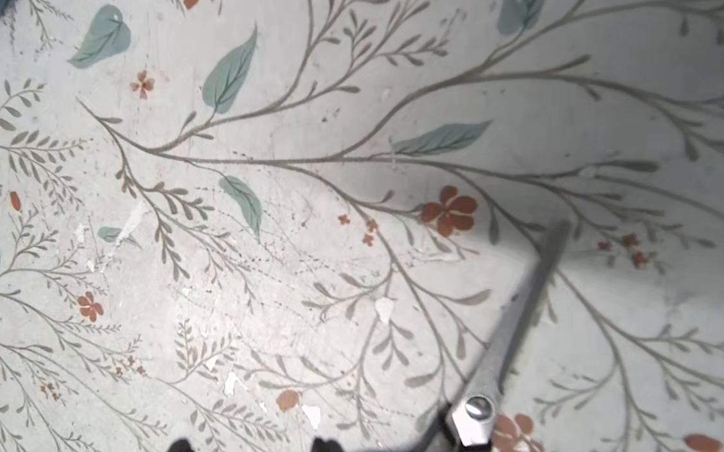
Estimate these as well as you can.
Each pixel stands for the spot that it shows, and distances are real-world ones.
Question: Can you measure the spot at (597, 256) to the spot at (441, 23)?
Answer: 8.2 cm

Question: i need the depth for the spot at (681, 0)
Answer: 13.7 cm

Question: If I'm looking through this camera, how far away is the spot at (484, 164)?
Answer: 15.0 cm

Question: I want to know how far the spot at (597, 256) is from the camera.
Answer: 15.1 cm

Question: Need depth of the spot at (484, 60) from the camera.
Answer: 14.5 cm

Question: Is the spot at (473, 429) out past 7 cm from the camera? (yes/no)
Answer: Yes

